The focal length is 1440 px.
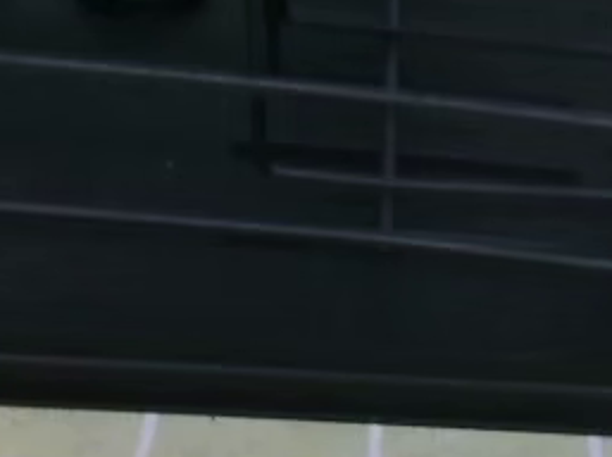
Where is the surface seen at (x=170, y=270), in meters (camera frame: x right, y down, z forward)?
(-0.031, 0.009, 0.334)

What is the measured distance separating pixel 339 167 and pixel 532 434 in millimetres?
87

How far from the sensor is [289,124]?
37.3 cm

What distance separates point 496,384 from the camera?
313 mm

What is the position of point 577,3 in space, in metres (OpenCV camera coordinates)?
(0.081, -0.068, 0.429)

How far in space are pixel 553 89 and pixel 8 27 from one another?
0.149m

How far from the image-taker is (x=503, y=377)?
12.37 inches

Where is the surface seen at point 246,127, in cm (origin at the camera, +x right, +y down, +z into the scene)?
(-1.5, -2.6, 37.1)

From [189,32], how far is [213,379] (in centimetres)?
12.5

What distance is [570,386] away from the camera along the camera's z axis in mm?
311

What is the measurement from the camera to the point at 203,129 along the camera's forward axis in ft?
1.213

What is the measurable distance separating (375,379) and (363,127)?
0.085m

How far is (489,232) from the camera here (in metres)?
0.347

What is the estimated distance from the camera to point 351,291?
331 mm

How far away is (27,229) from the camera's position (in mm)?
341

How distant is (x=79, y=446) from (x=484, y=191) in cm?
11.7

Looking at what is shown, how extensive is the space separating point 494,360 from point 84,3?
0.165m

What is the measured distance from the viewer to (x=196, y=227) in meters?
0.342
